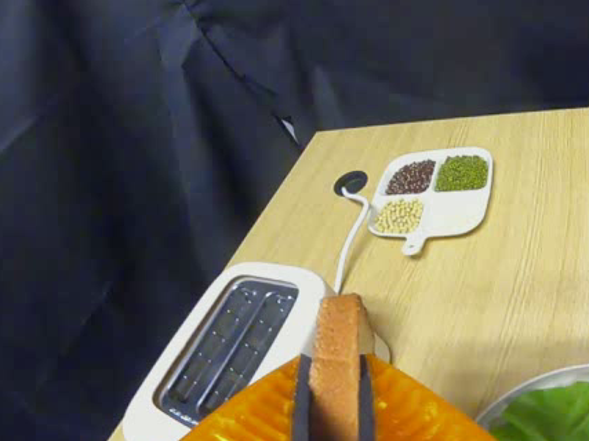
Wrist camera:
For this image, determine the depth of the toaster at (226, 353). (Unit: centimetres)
31.5
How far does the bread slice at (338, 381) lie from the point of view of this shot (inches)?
5.2
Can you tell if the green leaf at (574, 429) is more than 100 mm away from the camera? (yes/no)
yes
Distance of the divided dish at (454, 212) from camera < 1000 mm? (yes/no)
yes
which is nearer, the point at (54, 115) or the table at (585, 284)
table at (585, 284)
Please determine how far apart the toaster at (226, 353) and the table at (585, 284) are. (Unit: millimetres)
329
